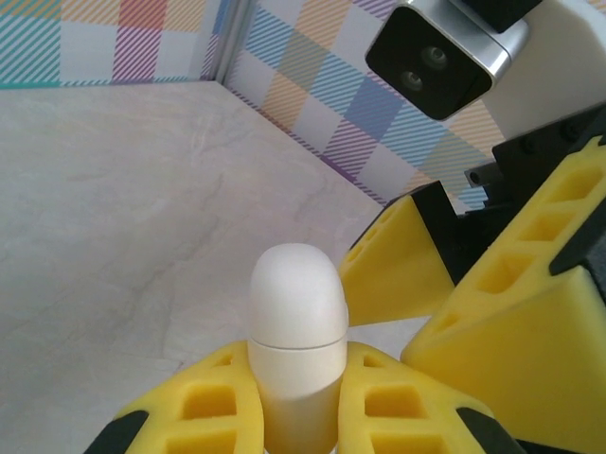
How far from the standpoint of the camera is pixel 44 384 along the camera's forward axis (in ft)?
0.84

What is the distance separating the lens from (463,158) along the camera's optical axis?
2.110 ft

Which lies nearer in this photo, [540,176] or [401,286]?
[540,176]

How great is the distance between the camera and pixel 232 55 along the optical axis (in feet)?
2.59

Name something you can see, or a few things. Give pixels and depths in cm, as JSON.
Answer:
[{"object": "white charging case", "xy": [295, 326], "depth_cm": 6.7}]

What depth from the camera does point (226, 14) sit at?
0.74 m

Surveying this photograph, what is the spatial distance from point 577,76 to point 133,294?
13.45 inches

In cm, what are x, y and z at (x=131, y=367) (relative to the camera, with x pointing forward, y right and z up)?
(29.0, -13.1, -10.9)

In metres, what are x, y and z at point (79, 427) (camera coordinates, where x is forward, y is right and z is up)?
(0.248, -0.147, -0.134)

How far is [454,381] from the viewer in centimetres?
7.0

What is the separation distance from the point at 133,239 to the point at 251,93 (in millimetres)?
537

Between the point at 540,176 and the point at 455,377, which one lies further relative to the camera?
the point at 540,176

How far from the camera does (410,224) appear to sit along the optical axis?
0.16 meters

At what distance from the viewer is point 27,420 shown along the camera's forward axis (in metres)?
0.24

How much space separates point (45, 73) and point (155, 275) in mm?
389

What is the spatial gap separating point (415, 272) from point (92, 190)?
37.7cm

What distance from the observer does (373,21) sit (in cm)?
64.3

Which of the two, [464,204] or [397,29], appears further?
[464,204]
